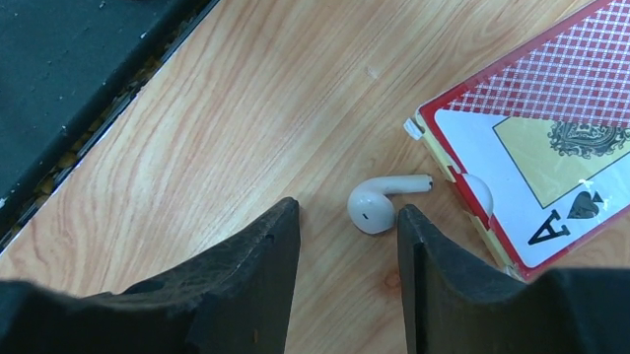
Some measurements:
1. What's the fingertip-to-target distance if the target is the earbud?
Approx. 0.8 cm.
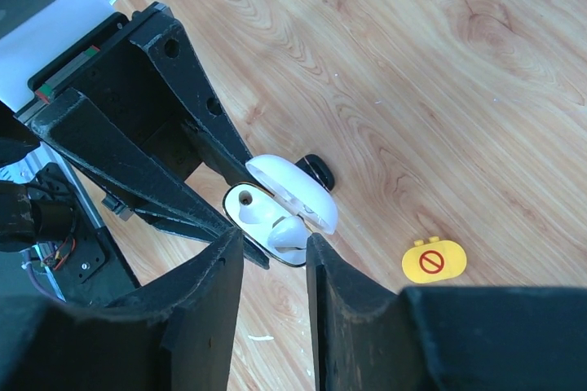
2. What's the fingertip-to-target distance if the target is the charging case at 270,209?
Approx. 2.4 cm.
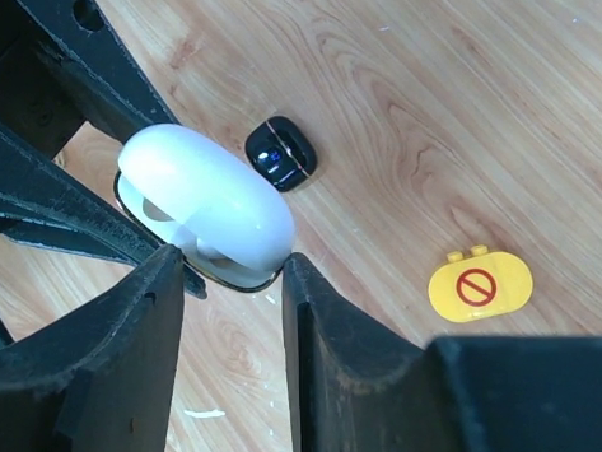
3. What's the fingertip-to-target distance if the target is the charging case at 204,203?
Approx. 1.7 cm.
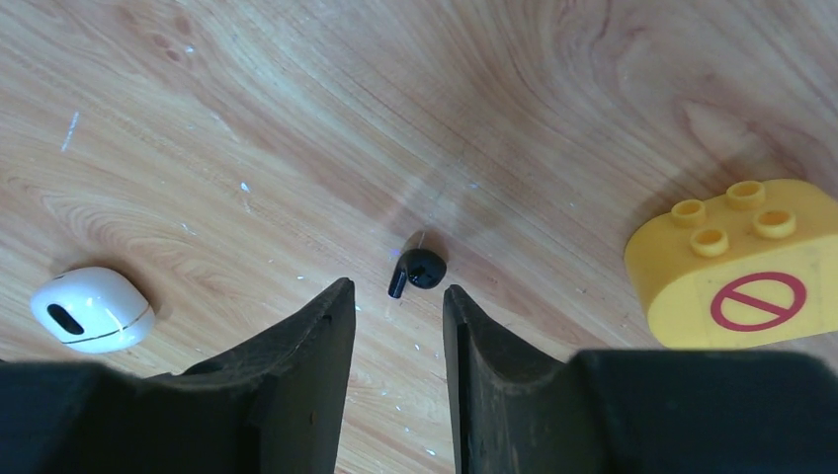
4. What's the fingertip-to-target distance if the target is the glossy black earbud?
Approx. 2.0 cm.
